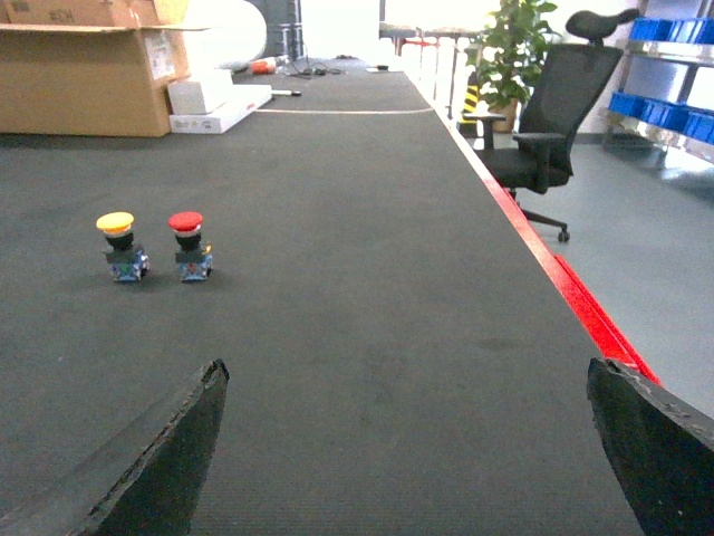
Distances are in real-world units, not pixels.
the point at [219, 95] to the point at [367, 274] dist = 921mm.
depth to the point at [594, 370] = 105mm.
sensor-to-point at [367, 274] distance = 572mm.
distance camera to the point at [308, 192] = 827mm.
the point at [266, 485] depth value = 319mm.
the point at [301, 404] depth (from camera) = 379mm.
